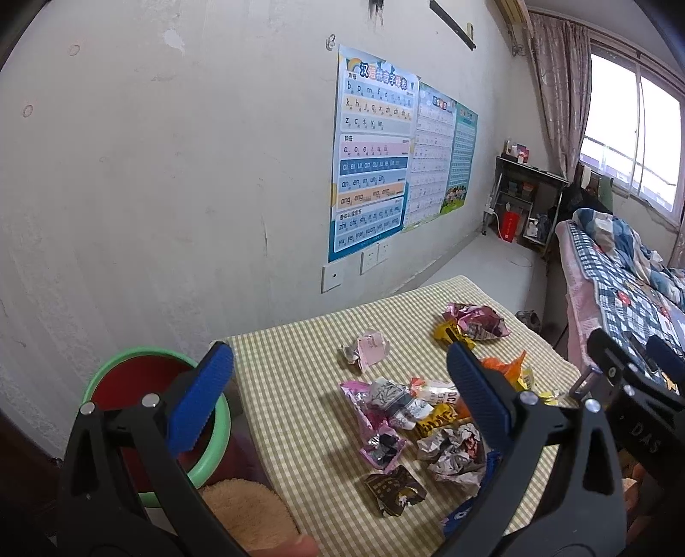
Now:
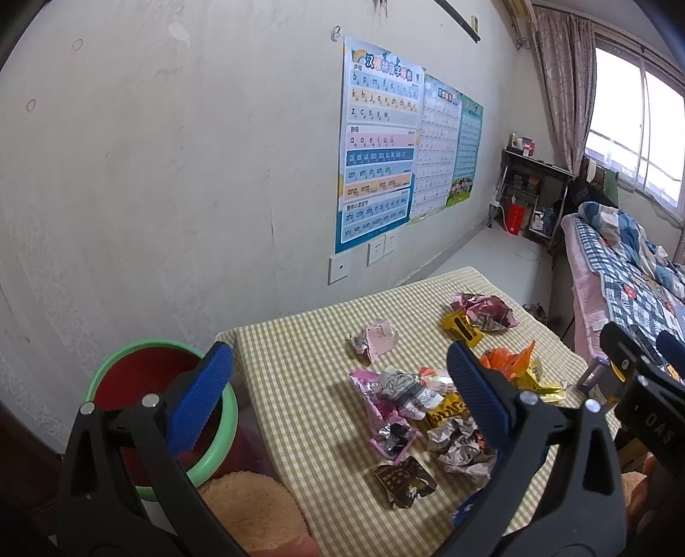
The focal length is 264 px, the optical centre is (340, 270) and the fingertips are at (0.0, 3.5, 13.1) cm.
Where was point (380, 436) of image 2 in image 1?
[369, 446]
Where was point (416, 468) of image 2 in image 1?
[406, 477]
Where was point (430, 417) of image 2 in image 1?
[420, 427]
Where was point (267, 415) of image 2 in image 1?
[259, 424]
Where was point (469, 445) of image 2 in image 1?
[458, 455]
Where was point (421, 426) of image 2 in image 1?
[411, 436]
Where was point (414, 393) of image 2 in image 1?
[404, 404]
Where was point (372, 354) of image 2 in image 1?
[363, 364]
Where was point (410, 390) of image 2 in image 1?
[400, 401]
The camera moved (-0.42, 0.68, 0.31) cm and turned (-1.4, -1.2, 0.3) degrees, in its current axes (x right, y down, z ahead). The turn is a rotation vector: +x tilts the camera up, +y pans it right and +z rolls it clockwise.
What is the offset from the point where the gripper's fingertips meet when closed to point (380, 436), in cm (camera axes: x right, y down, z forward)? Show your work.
In image 1: (369, 446)
Lens distortion: too large to triangulate
Depth by eye ≈ 21.0 cm
Right of the camera ≈ 3.7 cm
Down from the camera ≈ 15.5 cm
Offset = (right, down, depth) - fingertips = (3.7, 15.5, 21.0) - (0.0, 3.5, 13.1) = (3.7, 12.0, 7.9) cm
Is that point where the fingertips would close? no
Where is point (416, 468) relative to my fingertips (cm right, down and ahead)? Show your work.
In image 1: (406, 477)
Lens distortion: too large to triangulate
Depth by eye ≈ 20.7 cm
Right of the camera ≈ 7.9 cm
Down from the camera ≈ 20.4 cm
Offset = (right, down, depth) - fingertips = (7.9, 20.4, 20.7) - (0.0, 3.5, 13.1) = (7.9, 16.9, 7.6) cm
Is that point where the fingertips would close? no
